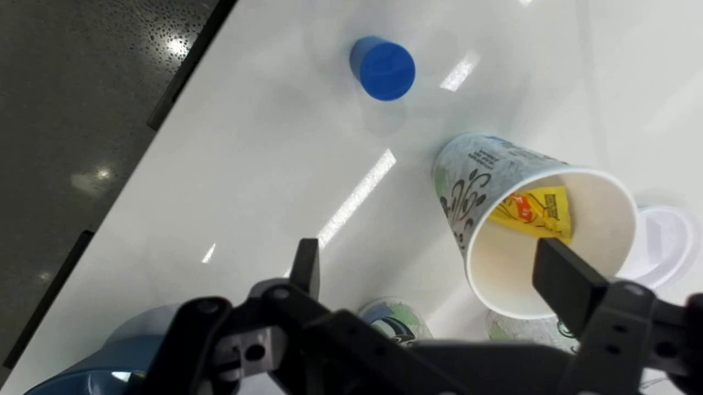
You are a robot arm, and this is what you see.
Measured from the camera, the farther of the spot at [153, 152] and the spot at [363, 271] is the spot at [363, 271].
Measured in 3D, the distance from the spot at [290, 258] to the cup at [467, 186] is 16 cm.
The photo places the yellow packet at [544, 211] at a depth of 26 cm.
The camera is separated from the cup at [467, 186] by 23 cm.
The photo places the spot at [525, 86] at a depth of 28 cm.
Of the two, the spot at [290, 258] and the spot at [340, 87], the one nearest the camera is the spot at [340, 87].
